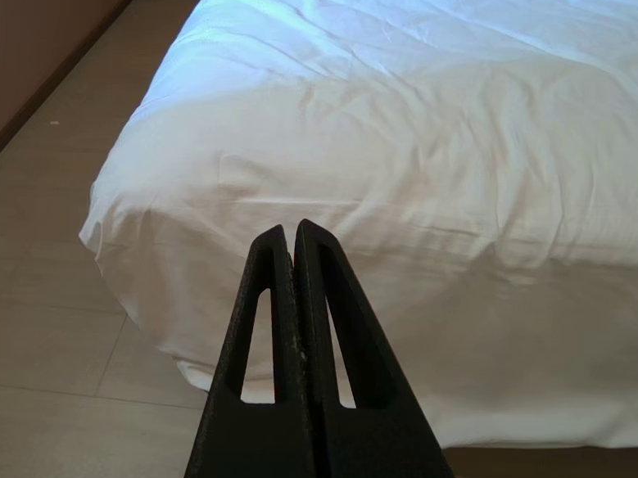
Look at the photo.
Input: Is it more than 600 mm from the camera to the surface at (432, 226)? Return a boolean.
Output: False
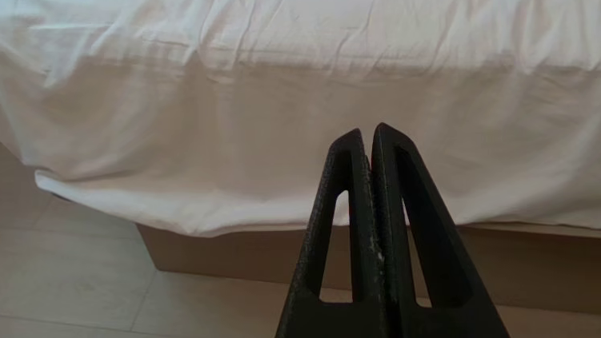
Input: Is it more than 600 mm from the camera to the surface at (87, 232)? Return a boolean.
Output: True
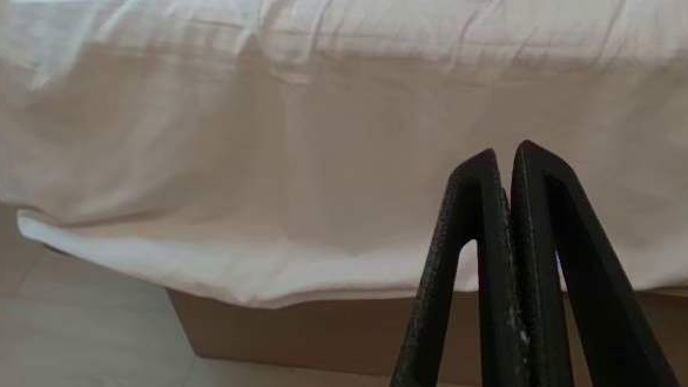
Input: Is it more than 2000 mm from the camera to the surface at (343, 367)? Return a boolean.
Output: False
